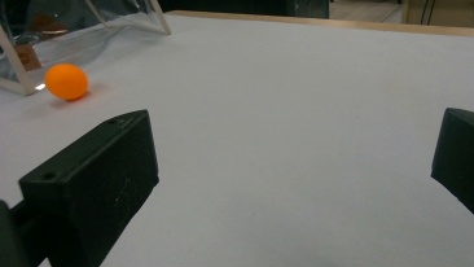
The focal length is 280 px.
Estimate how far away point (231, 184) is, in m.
0.188
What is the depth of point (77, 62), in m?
0.426
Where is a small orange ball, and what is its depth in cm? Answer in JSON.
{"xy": [66, 82], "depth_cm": 30.6}
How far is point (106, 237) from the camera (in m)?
0.065
